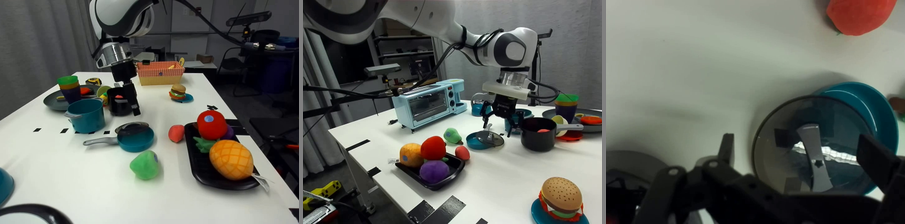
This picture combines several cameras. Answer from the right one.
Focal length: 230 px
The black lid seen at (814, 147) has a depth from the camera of 19 centimeters.
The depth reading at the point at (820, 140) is 20 centimeters.
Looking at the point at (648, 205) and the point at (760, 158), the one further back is the point at (760, 158).
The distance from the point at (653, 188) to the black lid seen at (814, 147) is 13 centimeters.
